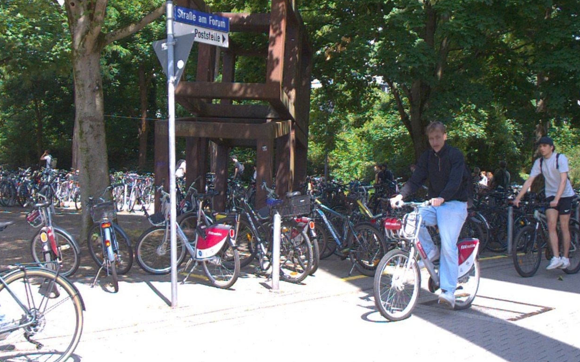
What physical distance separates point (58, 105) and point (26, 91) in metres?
1.83

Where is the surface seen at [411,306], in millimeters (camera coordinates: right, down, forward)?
(1270, 1250, 7996)

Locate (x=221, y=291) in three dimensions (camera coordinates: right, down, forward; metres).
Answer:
(-0.76, 1.17, 8.34)

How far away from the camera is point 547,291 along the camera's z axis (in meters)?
9.49

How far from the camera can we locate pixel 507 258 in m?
12.4

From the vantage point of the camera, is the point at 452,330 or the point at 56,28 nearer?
the point at 452,330

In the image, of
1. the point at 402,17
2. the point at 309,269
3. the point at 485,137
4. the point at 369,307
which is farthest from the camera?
the point at 485,137

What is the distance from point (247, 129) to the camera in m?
13.6

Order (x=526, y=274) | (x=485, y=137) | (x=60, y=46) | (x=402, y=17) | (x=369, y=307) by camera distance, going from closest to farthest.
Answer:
1. (x=369, y=307)
2. (x=526, y=274)
3. (x=402, y=17)
4. (x=60, y=46)
5. (x=485, y=137)

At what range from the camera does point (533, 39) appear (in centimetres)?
1414

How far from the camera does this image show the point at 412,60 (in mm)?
13699

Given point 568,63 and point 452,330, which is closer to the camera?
point 452,330

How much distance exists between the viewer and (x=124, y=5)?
36.0 m

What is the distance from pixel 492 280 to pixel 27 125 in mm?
36604

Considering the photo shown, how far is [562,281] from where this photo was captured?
1046cm

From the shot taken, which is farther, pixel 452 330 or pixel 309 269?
pixel 309 269

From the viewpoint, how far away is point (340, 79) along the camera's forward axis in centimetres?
2340

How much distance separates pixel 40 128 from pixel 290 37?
2799 centimetres

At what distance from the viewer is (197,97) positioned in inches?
570

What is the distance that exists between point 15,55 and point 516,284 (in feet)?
42.0

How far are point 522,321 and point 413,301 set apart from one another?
4.04 ft

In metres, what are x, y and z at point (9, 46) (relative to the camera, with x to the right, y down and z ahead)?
(-6.29, -2.86, 16.58)

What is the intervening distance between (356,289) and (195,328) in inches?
80.7
